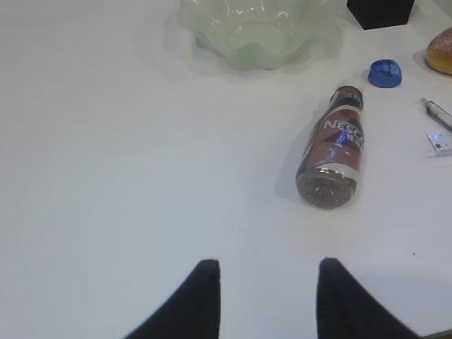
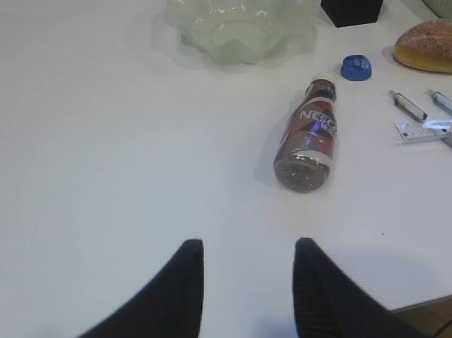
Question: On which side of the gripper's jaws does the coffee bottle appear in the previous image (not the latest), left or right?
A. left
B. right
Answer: B.

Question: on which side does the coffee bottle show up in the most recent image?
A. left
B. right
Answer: B.

